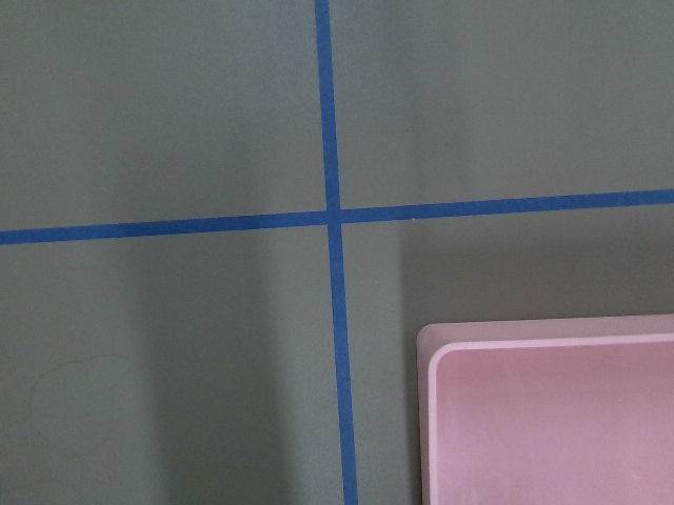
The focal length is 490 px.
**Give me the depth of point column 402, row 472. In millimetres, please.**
~354 millimetres

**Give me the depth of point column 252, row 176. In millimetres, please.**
~350 millimetres

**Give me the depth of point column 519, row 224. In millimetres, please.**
~348 millimetres

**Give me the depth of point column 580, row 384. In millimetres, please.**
~348 millimetres

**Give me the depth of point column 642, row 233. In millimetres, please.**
~347 millimetres

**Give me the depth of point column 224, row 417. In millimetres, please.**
~355 millimetres

